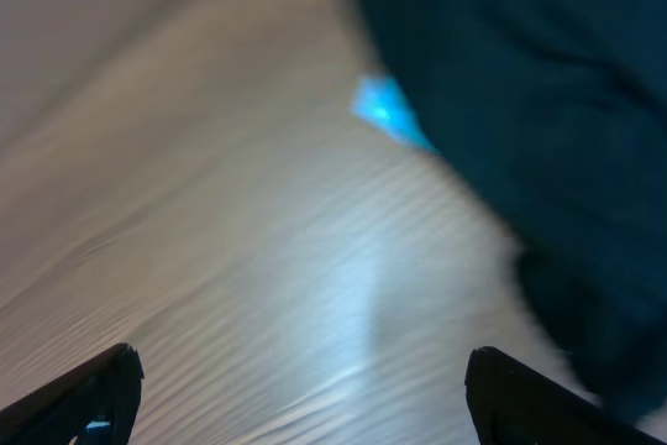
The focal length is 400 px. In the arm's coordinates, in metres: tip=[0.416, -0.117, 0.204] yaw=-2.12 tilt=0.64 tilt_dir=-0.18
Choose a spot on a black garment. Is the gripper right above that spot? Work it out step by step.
Black garment: at (551, 84)
Where the gripper would land: (376, 314)
Offset right in the image ≈ 0.118 m
Offset up in the image ≈ 0.150 m
Image right, in the arm's axes = (cos(yaw), sin(yaw)) = (cos(-2.12), sin(-2.12)) = (-0.522, -0.853)
Image up, in the arm's axes = (-sin(yaw), cos(yaw)) = (0.853, -0.522)
Move = offset right × image right + offset up × image up = 0.118 × (-0.522, -0.853) + 0.150 × (0.853, -0.522) = (0.066, -0.179) m
Target = tip + move = (0.416, -0.117) + (0.066, -0.179) = (0.482, -0.296) m
Distance to move = √(0.066² + (-0.179)²) = 0.191 m
Lined up (within 0.02 m)? 0.191 ≥ 0.02, so no
